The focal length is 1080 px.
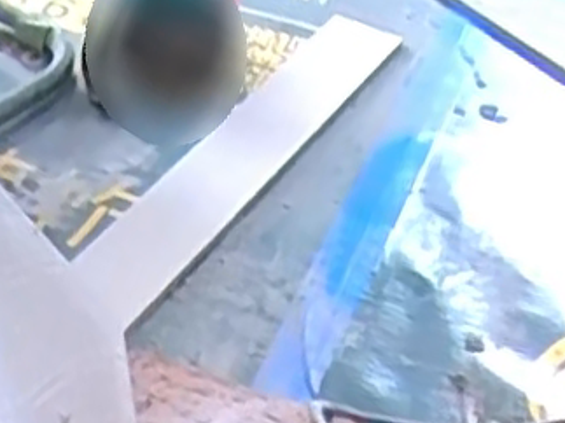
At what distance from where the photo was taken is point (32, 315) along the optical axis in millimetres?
590

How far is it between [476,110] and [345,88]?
0.12m

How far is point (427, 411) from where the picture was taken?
74.8 centimetres

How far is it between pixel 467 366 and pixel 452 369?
0.46 inches

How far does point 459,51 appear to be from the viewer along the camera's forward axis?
1073mm

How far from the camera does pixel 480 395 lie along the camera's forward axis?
762 millimetres

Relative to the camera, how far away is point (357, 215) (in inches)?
35.73

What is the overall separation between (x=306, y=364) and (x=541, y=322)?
19.2 centimetres

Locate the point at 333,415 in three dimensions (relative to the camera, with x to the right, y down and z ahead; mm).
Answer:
(32, 129, 689)

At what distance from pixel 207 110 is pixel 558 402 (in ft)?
1.40

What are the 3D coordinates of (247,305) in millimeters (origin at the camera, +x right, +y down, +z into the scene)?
(-27, 70, 813)

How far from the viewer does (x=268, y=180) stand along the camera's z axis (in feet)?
3.08

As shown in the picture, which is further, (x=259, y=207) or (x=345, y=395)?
(x=259, y=207)

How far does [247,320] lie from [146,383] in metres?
0.13

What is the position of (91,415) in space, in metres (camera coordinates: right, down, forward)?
(-0.106, 0.114, 0.595)

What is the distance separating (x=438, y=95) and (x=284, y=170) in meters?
0.18

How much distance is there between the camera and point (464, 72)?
105.2cm

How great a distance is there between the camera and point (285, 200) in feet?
2.98

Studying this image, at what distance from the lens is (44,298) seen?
24.32 inches
